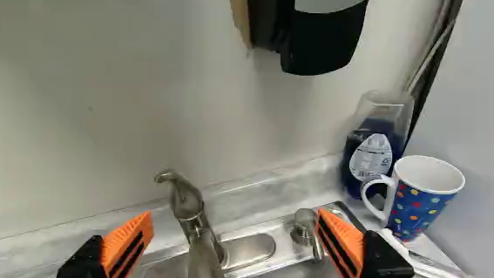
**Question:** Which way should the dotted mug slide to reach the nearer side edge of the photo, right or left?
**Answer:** right

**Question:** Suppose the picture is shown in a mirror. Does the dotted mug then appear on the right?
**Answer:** no

